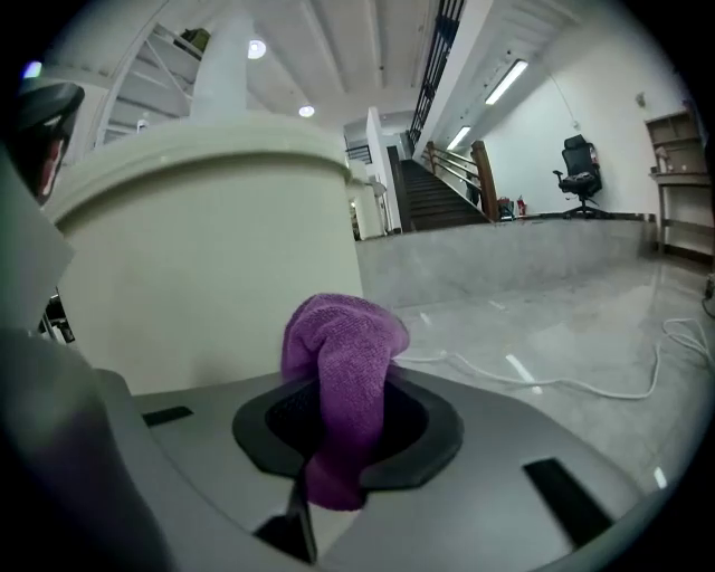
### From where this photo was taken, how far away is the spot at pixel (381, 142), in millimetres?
1947

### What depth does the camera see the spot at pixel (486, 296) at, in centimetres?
60.1

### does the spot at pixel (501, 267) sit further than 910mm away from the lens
No.

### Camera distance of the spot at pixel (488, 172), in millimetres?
1760

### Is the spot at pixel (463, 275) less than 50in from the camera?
Yes.

